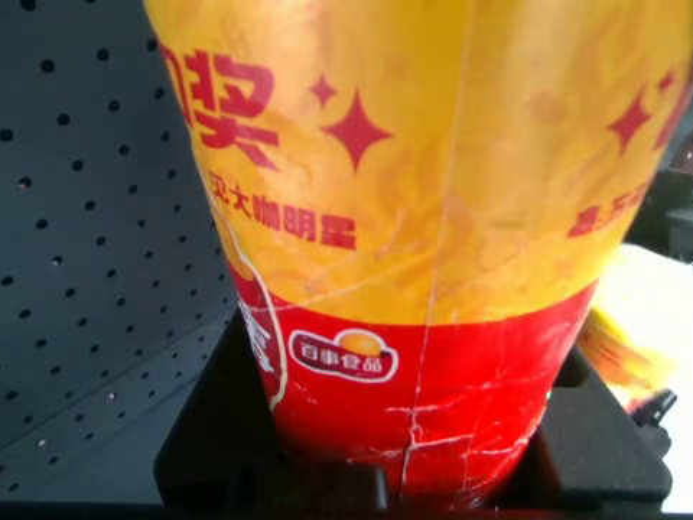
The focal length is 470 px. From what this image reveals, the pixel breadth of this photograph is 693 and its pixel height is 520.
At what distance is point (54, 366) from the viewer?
0.27 meters

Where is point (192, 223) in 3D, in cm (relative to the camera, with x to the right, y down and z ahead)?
(-9.9, -2.4, 30.3)

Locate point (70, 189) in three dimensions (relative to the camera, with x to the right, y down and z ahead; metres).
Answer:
(-0.136, -0.034, 0.230)

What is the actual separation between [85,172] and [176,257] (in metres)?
0.09

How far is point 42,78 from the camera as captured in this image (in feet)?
0.65

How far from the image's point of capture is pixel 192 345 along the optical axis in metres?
0.36

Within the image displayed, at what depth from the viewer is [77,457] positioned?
0.31 m

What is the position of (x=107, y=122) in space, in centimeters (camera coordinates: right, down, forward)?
(-11.6, -6.7, 22.8)

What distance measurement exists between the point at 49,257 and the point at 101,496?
17.5 cm

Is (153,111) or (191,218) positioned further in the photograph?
(191,218)

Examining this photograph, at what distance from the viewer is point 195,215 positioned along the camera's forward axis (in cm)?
30.2

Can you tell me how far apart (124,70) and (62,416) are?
211 mm

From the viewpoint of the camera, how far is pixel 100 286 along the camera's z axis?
0.27m

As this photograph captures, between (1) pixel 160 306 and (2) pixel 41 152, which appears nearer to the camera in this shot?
(2) pixel 41 152

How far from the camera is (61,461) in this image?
0.30 metres

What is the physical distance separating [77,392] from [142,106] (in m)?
0.18

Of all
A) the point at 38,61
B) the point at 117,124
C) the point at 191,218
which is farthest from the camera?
the point at 191,218

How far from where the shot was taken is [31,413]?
0.27 m

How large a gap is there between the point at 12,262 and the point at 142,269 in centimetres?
7.2

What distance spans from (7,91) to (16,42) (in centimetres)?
2.0

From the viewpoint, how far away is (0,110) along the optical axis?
0.629 ft

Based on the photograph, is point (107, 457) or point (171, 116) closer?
point (171, 116)

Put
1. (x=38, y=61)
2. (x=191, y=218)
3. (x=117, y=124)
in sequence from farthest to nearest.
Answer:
(x=191, y=218)
(x=117, y=124)
(x=38, y=61)
